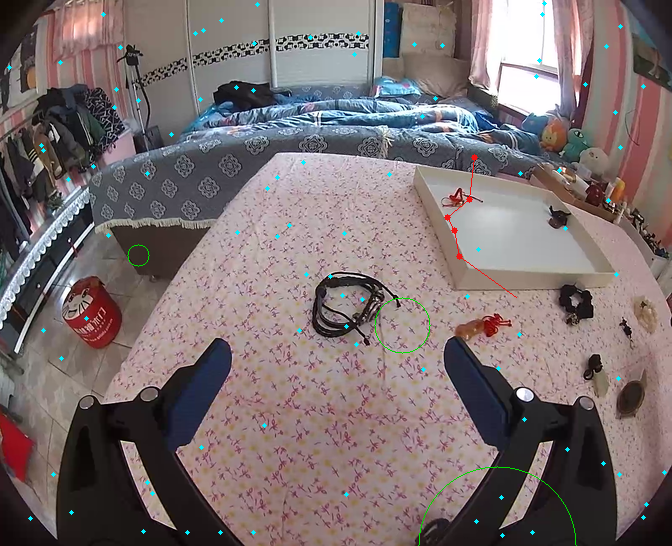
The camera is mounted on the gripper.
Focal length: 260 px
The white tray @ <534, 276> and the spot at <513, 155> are 73 centimeters apart.
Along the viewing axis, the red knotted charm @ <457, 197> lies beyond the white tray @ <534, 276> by 14 centimeters.
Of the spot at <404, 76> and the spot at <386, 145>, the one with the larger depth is the spot at <404, 76>.
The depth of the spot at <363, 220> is 34 centimeters.
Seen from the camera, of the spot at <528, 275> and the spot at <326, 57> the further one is the spot at <326, 57>.
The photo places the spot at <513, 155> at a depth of 70 centimeters.
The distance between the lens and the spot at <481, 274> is 23 centimeters.
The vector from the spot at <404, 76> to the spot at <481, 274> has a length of 258 centimeters.
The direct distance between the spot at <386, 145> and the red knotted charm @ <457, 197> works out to 42 centimeters.
